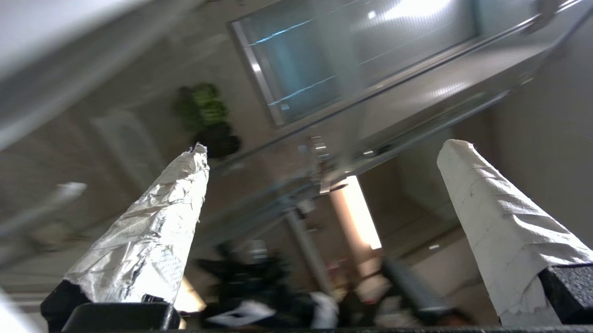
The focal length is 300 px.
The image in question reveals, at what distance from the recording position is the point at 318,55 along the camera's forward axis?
5.563 ft

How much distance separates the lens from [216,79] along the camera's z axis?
1.597 meters

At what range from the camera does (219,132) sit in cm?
167.0

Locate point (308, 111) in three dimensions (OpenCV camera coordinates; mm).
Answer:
(66, -344, 1769)

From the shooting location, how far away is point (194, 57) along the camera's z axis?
1.528 m

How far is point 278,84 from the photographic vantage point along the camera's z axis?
1692 mm

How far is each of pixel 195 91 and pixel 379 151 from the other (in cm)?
100.2

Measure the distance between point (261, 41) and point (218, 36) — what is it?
21.9cm

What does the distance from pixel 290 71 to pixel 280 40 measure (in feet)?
0.553

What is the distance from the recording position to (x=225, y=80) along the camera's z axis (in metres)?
1.611

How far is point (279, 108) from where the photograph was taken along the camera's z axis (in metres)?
1.730

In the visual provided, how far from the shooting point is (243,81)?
163.6 cm

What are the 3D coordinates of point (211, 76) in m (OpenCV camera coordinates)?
(-0.453, -0.497, 1.583)

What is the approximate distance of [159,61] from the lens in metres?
1.487

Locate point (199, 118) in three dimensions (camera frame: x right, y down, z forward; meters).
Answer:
(-0.530, -0.282, 1.626)
